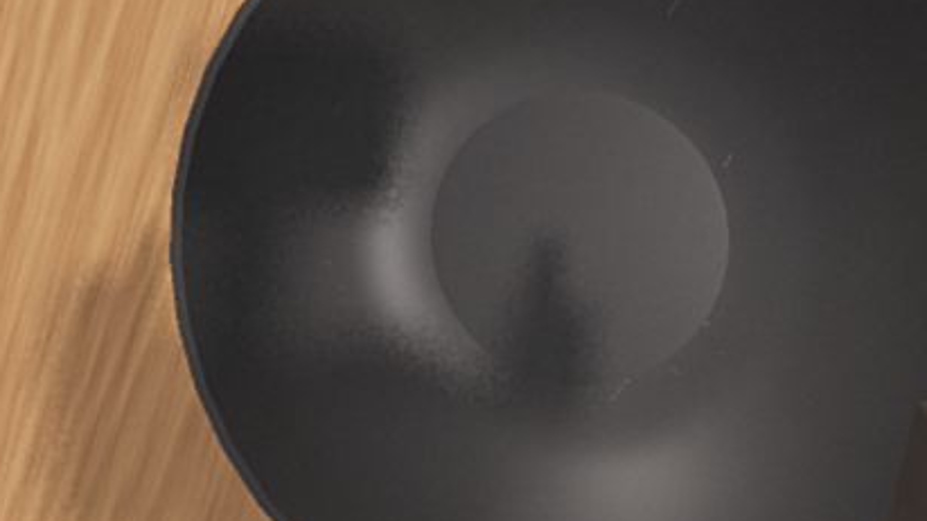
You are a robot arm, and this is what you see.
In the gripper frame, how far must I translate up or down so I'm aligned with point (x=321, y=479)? down: 7.7 centimetres
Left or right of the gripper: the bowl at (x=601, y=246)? right
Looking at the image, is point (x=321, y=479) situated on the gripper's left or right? left
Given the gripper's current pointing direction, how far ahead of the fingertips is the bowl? 12.3 centimetres
